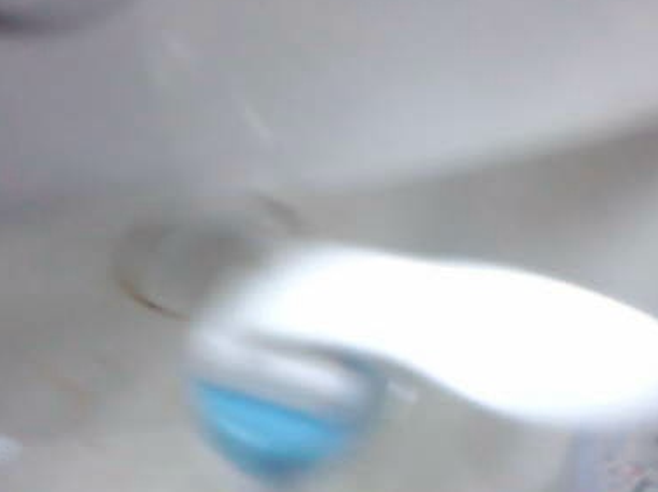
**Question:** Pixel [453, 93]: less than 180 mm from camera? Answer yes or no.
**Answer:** yes

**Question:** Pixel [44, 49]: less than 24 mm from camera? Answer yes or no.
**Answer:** no

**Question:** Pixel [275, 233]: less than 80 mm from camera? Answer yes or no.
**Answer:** no

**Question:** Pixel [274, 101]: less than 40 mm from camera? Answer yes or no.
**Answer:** no

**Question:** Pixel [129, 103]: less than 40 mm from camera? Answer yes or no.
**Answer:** no

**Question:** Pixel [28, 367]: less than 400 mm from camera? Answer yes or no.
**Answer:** yes

